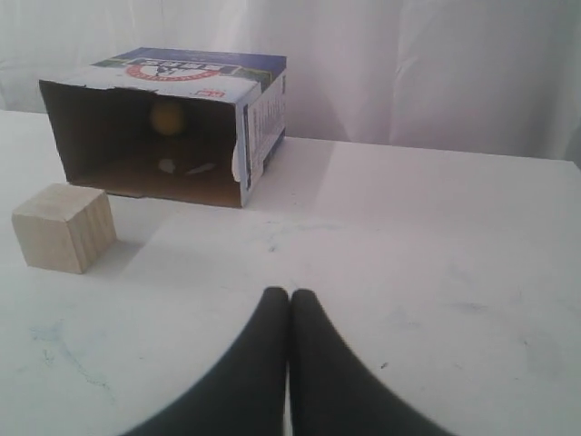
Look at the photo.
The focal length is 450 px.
**Question:** Placing ten identical items end to end, which would make the shorter row: ten of the cube at 64,226 or the box at 162,123?
**Answer:** The cube.

**Question:** Would placing the box at 162,123 require less free space than placing the cube at 64,226?
**Answer:** No.

